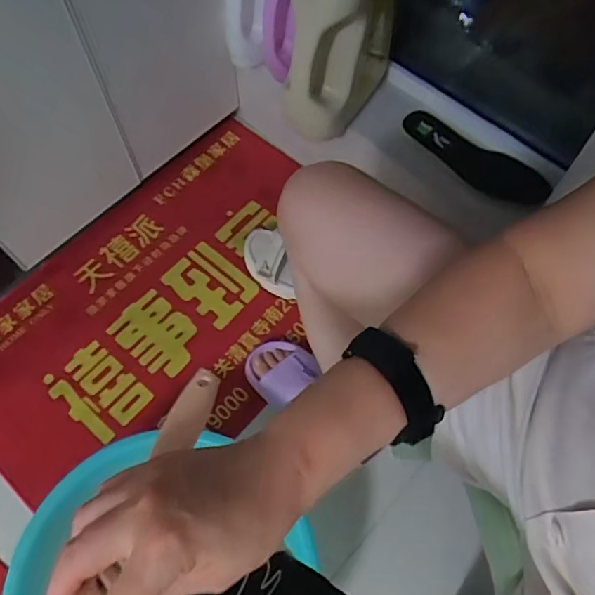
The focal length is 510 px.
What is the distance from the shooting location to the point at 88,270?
0.967m

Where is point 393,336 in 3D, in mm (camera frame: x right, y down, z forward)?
(61, 25, 327)

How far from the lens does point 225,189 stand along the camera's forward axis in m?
1.077

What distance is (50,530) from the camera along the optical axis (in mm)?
660

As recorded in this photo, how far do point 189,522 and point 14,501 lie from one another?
68.8 cm

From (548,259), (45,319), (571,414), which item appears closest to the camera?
(548,259)

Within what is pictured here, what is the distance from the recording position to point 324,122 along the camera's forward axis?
830mm

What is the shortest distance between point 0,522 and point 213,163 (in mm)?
752

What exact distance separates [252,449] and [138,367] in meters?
0.650

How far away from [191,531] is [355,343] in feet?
0.487

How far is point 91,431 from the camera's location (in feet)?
2.779

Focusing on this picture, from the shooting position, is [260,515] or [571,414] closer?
[260,515]

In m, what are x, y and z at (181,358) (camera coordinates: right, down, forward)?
(-0.207, 0.109, 0.913)

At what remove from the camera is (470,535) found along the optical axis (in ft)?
2.825

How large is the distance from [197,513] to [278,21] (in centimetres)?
73.5

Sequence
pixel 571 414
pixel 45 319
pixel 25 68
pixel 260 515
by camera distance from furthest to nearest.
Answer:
pixel 45 319
pixel 25 68
pixel 571 414
pixel 260 515

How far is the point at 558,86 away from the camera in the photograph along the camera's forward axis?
42.20 inches

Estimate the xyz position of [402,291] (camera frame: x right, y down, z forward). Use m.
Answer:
(0.105, -0.006, 0.513)

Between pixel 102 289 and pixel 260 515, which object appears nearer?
pixel 260 515

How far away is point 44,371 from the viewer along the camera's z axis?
0.889 meters

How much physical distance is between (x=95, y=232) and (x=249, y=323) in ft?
1.193

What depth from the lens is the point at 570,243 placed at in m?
0.300

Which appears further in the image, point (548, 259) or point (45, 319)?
point (45, 319)
